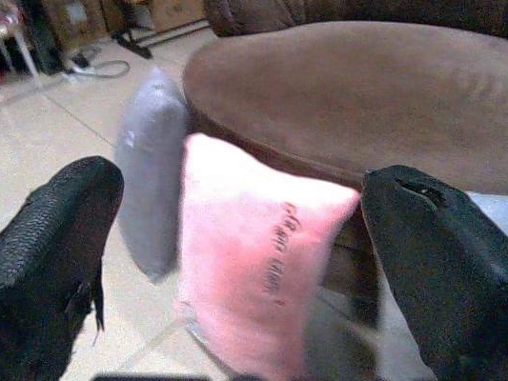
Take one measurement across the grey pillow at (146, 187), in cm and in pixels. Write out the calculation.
True span ~ 43.0 cm
Edges: (139, 267), (158, 69)
Apparent span = sqrt((158 - 139)**2 + (267 - 69)**2) = 199 px
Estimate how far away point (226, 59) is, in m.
0.750
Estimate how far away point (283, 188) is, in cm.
50.2
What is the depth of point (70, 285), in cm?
7.0
